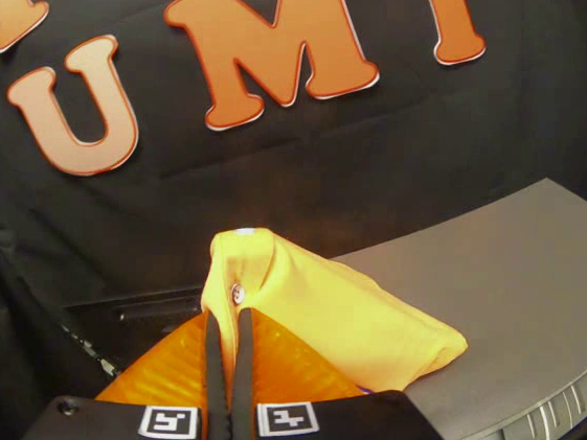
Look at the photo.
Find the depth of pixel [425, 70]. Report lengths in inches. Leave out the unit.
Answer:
26.3
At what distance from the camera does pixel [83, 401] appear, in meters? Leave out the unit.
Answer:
0.064
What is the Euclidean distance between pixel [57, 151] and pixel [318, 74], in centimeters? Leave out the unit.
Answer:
65.0
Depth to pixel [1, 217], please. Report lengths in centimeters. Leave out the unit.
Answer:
70.4
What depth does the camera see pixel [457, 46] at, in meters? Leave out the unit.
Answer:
0.643
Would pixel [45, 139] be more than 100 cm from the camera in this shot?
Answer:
no
